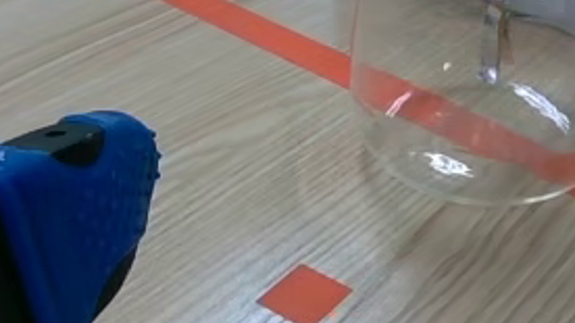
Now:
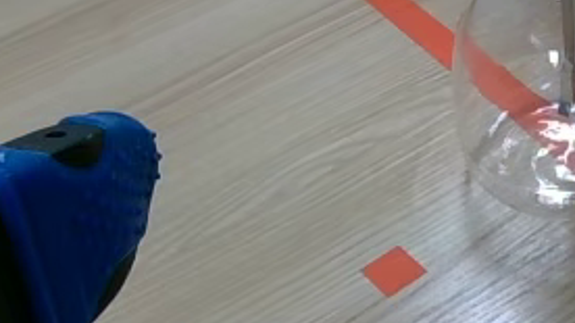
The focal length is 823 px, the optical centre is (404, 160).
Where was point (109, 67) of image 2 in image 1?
out of view
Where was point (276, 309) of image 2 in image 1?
out of view
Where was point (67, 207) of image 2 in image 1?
on the gripper
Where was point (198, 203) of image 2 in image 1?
out of view
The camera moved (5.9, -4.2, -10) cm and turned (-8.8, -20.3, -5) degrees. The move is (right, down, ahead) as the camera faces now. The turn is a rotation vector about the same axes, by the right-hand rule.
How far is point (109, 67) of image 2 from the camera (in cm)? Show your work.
Same point in image 1: out of view, so can't triangulate
Depth ≈ 46.9 cm
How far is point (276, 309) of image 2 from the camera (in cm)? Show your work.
Same point in image 1: out of view, so can't triangulate
Depth ≈ 33.2 cm
